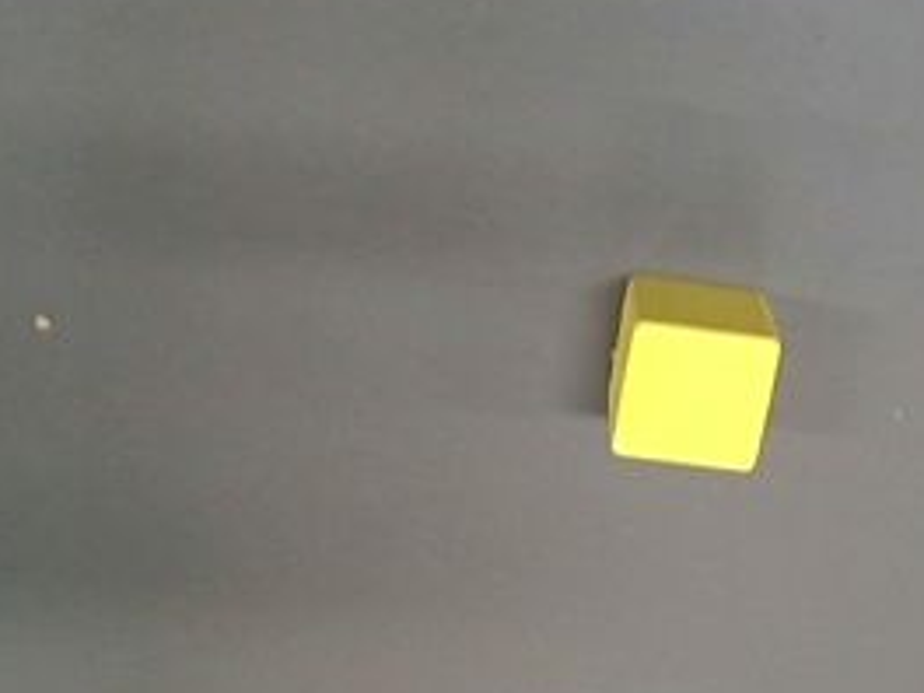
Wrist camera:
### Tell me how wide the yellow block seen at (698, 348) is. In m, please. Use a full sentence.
To fit around the yellow block seen at (698, 348), the fingers should spread 0.053 m.

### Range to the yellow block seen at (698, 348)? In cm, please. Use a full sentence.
The yellow block seen at (698, 348) has a depth from the camera of 44.4 cm.

